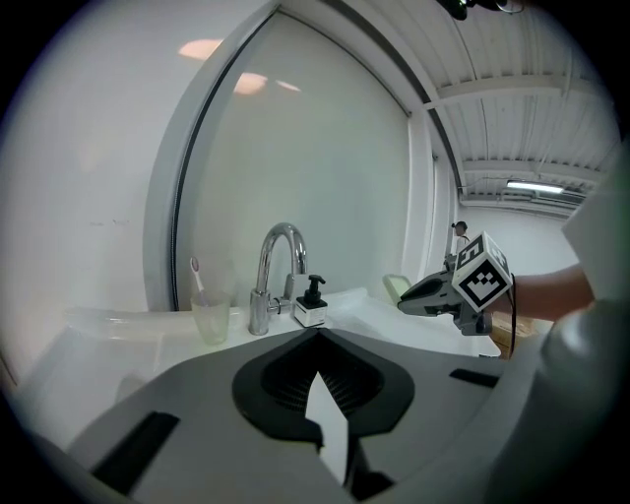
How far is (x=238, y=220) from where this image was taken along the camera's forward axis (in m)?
0.463

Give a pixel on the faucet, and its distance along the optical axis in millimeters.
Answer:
[280,257], 567 millimeters

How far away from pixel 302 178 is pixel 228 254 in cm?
41.4

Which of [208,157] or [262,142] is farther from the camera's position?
[262,142]

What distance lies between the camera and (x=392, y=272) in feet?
3.866

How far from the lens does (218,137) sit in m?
0.370

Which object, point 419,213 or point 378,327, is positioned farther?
point 419,213

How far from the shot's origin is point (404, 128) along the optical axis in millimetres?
1143

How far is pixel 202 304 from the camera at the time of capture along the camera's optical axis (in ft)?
0.806

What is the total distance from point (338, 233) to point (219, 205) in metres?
0.534

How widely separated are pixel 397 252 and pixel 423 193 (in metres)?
0.646

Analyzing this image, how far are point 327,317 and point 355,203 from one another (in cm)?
61.9

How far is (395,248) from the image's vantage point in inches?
45.45

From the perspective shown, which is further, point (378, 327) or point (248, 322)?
point (378, 327)

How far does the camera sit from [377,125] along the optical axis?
2.809 ft

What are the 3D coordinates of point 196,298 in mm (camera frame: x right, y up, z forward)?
(-244, -95, 248)

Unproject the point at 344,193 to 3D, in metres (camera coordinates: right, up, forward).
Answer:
(0.146, 0.304, 0.730)

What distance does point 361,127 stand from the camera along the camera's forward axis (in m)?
0.758
